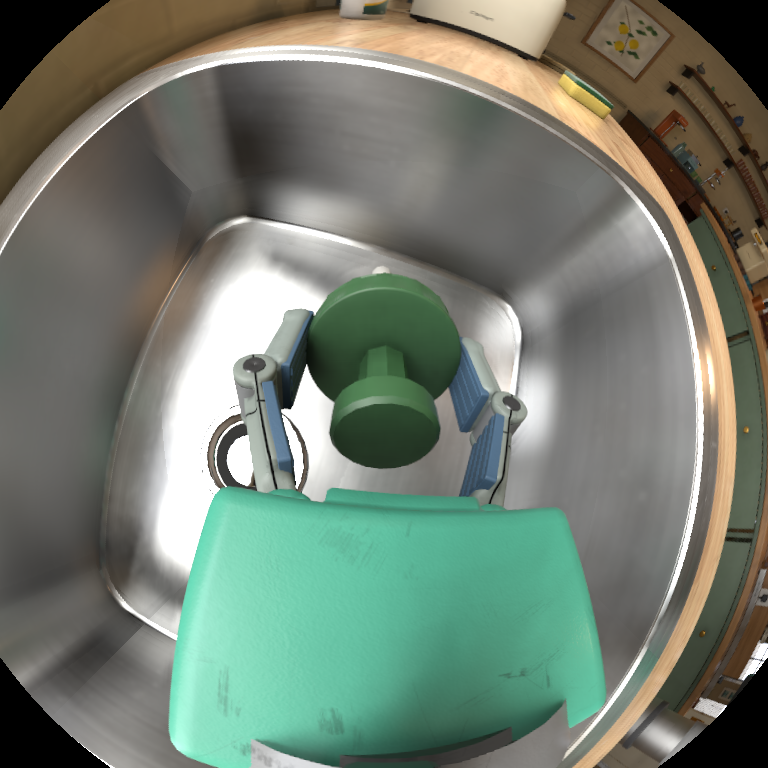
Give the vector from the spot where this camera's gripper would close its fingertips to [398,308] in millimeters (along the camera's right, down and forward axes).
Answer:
(6, -15, -21)

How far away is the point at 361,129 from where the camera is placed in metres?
0.138

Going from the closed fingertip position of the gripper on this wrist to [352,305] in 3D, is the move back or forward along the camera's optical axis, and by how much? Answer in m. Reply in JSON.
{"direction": "back", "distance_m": 0.022}

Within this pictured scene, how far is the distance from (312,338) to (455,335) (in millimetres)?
59

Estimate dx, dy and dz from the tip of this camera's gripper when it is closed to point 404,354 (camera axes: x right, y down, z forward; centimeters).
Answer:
(0.9, 0.1, -0.7)

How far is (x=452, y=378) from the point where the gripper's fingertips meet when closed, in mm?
33

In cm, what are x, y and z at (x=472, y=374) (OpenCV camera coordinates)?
(3.5, -0.4, 11.0)

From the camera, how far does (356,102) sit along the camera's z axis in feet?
0.387

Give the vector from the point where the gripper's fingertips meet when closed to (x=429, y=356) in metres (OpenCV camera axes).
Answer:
(0.020, 0.002, -0.007)

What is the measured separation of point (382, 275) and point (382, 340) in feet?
0.088

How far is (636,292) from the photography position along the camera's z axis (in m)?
0.129

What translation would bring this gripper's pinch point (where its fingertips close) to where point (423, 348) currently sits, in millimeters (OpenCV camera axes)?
(17, -1, -9)

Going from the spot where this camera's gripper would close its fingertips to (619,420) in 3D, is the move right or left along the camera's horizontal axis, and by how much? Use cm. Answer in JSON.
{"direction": "right", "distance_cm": 14.1}

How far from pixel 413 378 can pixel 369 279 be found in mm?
48

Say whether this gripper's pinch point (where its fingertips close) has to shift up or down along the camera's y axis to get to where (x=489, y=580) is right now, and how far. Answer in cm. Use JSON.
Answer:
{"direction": "down", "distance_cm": 4.5}

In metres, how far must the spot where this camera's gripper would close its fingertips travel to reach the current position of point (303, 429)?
0.115

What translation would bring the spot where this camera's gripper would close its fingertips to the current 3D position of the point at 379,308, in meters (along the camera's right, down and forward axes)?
(-0.002, -0.015, -0.021)

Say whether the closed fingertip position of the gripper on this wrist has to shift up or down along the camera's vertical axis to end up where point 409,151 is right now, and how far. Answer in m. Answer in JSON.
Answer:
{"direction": "up", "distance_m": 0.147}

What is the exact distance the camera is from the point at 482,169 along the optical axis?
147mm

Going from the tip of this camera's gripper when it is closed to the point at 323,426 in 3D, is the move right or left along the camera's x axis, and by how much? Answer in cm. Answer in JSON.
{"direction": "left", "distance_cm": 4.6}
